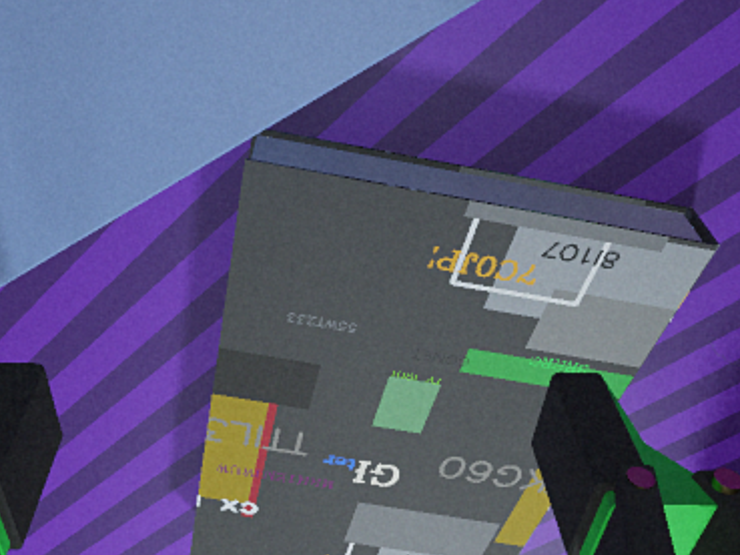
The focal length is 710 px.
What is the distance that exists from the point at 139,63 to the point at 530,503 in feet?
0.75

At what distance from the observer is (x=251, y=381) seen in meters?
0.24

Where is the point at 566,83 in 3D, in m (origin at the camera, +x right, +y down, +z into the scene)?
(0.054, -0.054, 0.205)

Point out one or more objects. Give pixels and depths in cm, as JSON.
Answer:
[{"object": "book", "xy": [414, 357], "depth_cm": 23.7}]

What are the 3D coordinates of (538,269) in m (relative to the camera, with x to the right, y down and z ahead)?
(0.049, -0.002, 0.216)

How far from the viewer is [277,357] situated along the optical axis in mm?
236

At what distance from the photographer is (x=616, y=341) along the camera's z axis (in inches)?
9.21

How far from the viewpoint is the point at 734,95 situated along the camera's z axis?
0.21m

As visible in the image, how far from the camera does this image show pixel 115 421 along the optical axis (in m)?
0.28

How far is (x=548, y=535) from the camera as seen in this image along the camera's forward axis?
1.090ft

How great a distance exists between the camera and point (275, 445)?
0.859ft

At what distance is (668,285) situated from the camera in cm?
22.1
